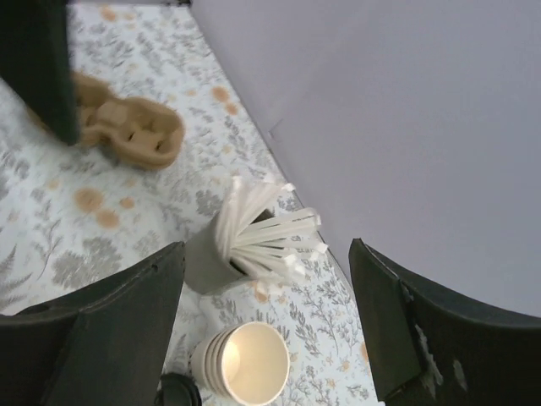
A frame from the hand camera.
- Give me the range from the camera to point x=221, y=269.
[A] 42.1 centimeters [B] 11.6 centimeters [C] 22.1 centimeters
- A
- Give me the range from the camera to point x=82, y=237.
[A] 23.5 centimeters [B] 47.8 centimeters
- B
- Give me the range from the camera to point x=329, y=349.
[A] 61.6 centimeters [B] 34.9 centimeters
- A
